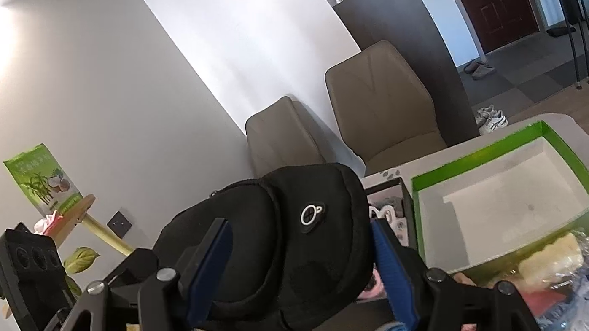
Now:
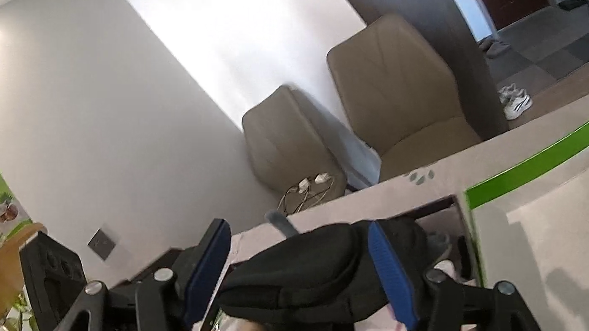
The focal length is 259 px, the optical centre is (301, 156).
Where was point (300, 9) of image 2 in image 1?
[305, 32]
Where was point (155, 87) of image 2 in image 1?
[170, 88]
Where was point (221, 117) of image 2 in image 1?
[227, 121]
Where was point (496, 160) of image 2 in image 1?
[442, 164]
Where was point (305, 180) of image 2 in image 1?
hidden
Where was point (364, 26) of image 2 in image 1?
[358, 51]
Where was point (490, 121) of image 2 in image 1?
[465, 138]
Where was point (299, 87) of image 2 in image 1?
[299, 99]
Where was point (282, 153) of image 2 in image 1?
[279, 155]
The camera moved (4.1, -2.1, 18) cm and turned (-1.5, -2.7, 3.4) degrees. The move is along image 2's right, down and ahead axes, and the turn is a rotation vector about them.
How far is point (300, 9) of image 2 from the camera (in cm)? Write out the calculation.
In image 1: (305, 32)
Lens distortion: too large to triangulate
Depth: about 97.7 cm
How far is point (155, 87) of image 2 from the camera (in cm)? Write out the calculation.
In image 1: (170, 88)
Lens distortion: too large to triangulate
Depth: about 110.4 cm
